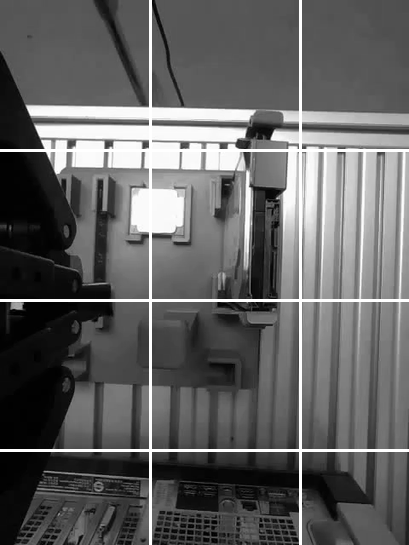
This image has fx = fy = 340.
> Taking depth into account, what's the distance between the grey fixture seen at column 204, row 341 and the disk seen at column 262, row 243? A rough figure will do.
Roughly 17 cm in a straight line.
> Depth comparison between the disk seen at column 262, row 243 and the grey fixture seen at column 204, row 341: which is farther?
The grey fixture is farther.
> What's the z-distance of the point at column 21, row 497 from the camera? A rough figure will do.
8 cm from the camera.
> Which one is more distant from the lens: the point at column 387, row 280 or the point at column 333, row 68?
The point at column 333, row 68.
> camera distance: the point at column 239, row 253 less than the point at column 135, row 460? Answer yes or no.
yes
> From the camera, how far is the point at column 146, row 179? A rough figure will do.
Close to 34 cm.
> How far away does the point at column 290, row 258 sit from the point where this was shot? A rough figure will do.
Roughly 34 cm from the viewpoint.
